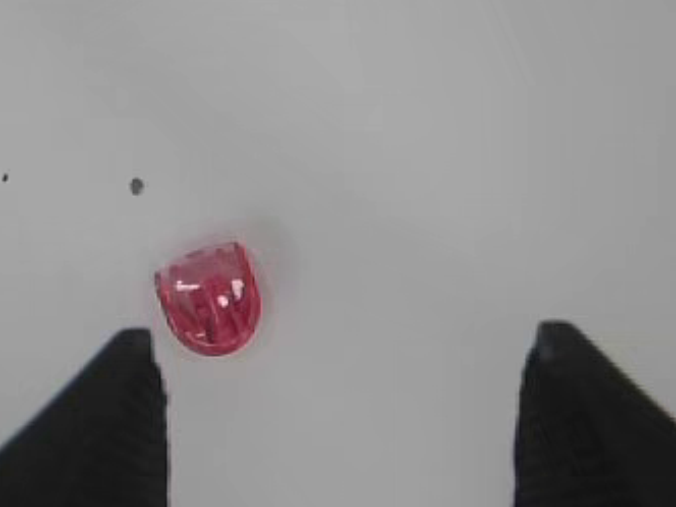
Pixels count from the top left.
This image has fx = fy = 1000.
Q1. Can you tell how far the spot at pixel (41, 96) is from the camera?
A1. The camera sees the spot at pixel (41, 96) at a depth of 395 millimeters.

Q2. Estimate depth: the spot at pixel (182, 391).
A2. In this image, the depth of the spot at pixel (182, 391) is roughly 400 millimeters.

Q3. Tell me the distance from the viewpoint to the spot at pixel (224, 292).
A3. The spot at pixel (224, 292) has a depth from the camera of 384 millimeters.

